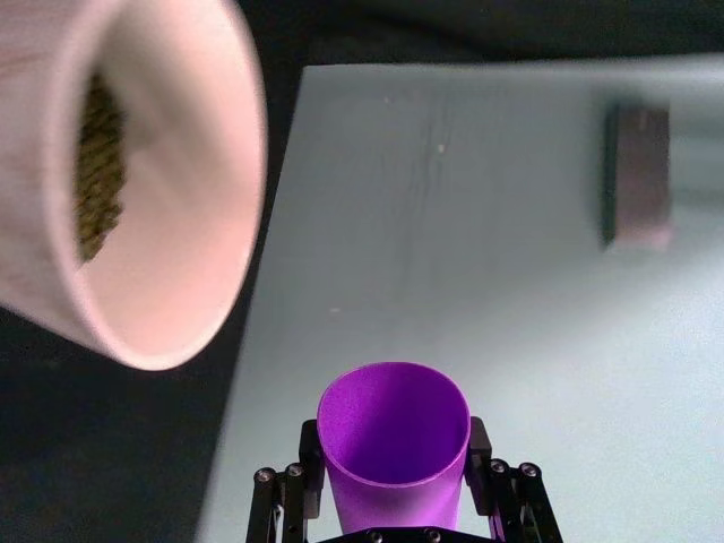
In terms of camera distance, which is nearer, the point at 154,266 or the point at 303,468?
the point at 303,468

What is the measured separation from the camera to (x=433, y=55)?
741 mm

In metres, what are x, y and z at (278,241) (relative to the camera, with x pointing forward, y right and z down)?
(0.778, -0.144, -0.054)

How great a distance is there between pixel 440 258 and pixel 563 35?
43.0 cm

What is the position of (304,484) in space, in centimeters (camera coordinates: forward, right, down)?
(13.8, -1.8, 6.6)

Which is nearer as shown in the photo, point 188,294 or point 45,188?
point 45,188

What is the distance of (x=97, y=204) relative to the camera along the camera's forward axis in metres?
0.188

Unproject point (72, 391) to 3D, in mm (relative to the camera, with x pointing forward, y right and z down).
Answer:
(228, -149, 62)

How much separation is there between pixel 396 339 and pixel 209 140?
0.559 metres

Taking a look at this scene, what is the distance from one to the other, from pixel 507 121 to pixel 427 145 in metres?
0.153

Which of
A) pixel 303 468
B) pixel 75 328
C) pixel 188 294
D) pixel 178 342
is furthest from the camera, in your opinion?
pixel 188 294

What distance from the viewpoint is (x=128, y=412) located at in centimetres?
28.5

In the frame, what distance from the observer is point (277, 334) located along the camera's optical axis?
2.426ft

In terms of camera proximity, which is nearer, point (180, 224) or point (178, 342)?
point (178, 342)

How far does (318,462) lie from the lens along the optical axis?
0.145 meters

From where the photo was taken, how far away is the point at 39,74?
0.095 m

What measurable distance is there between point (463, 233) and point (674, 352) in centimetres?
38.0

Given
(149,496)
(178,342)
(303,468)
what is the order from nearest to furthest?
1. (303,468)
2. (178,342)
3. (149,496)

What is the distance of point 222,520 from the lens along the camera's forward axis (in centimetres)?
68.0

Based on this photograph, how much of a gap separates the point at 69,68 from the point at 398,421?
5.74 inches

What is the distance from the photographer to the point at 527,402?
691 millimetres

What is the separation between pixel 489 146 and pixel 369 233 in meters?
0.268

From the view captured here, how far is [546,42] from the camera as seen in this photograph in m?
0.746
